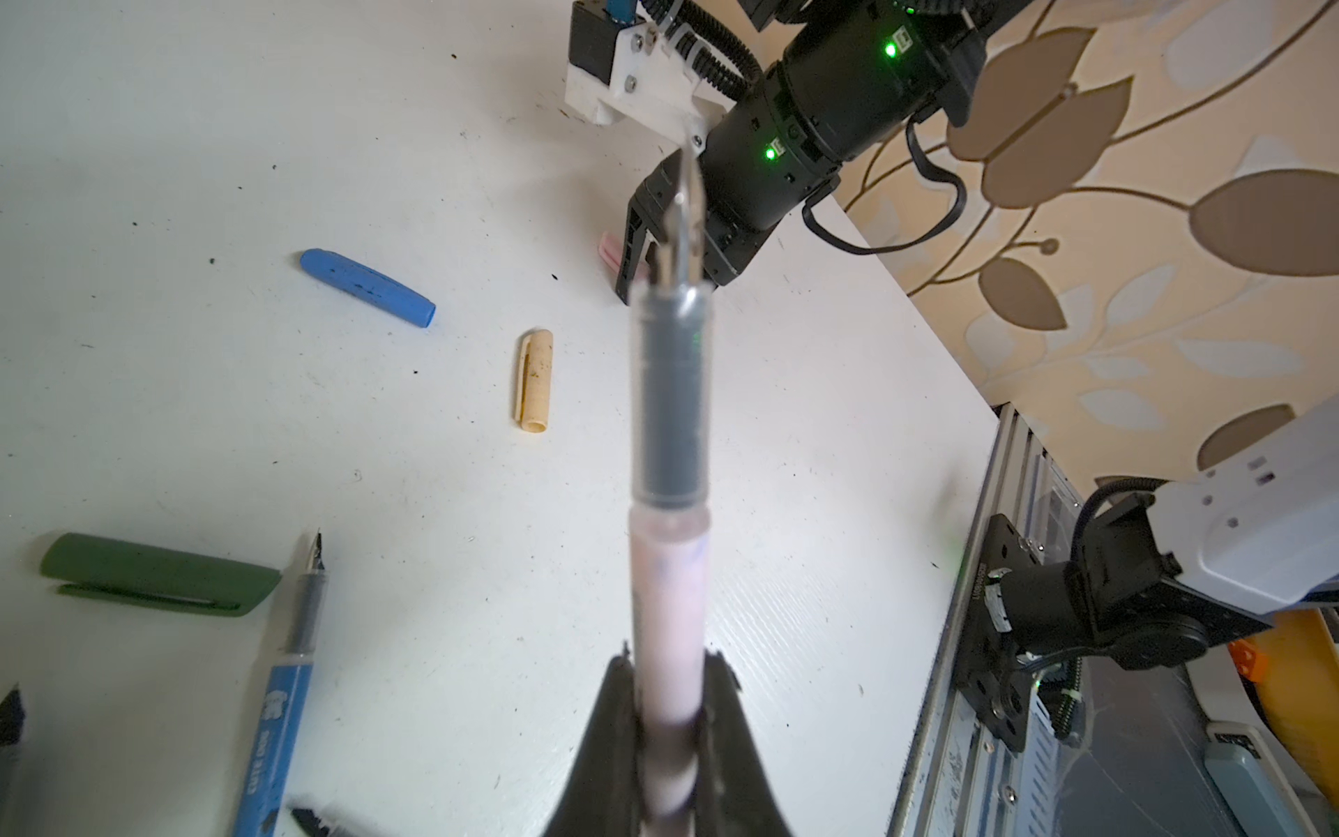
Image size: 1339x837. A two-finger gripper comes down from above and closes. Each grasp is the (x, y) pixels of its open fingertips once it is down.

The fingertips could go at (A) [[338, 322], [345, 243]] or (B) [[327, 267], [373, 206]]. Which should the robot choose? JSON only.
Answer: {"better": "A", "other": "finger_hits_object"}

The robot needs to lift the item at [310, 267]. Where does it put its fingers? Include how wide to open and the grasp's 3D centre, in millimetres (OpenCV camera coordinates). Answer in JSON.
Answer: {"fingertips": [[354, 321], [390, 267]], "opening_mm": 37, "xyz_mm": [-149, -58, 235]}

